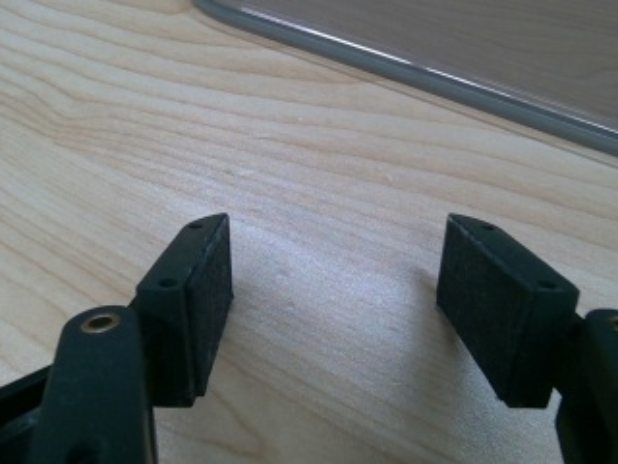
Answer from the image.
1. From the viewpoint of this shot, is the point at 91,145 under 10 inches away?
Yep.
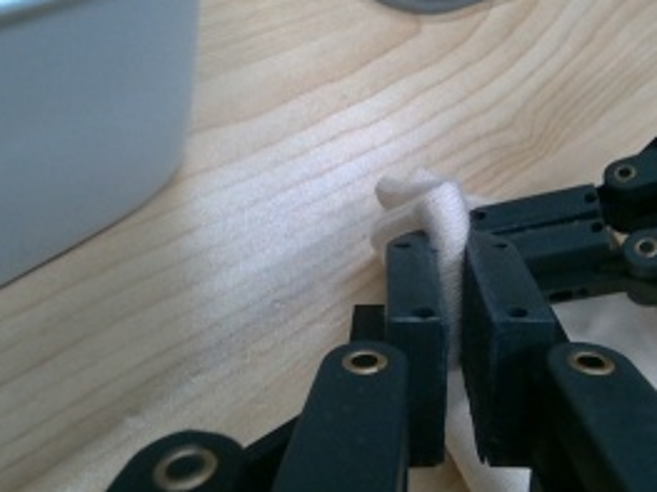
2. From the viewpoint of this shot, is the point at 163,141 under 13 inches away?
Yep.
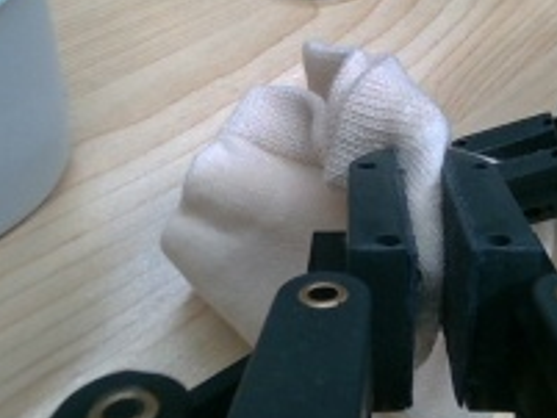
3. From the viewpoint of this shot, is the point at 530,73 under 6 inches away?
Nope.
